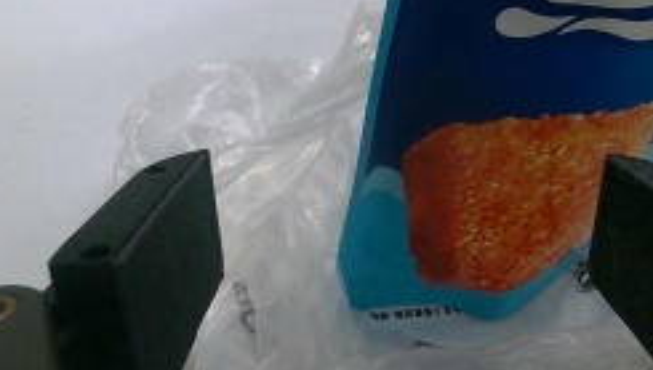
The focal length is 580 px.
(1) Say the depth of the pouch at (550, 46). A rough figure will do.
Solution: Around 0.12 m
(2) Which is closer to the camera if you compare the surface at (38, 14) and the surface at (163, 286)?
Solution: The surface at (163, 286)
(3) The surface at (91, 179) is how far from the camera? A rough figure will do.
Solution: Around 0.24 m
(4) What's the range from the camera to the surface at (259, 294)? A rough figure will do.
Solution: Around 0.21 m
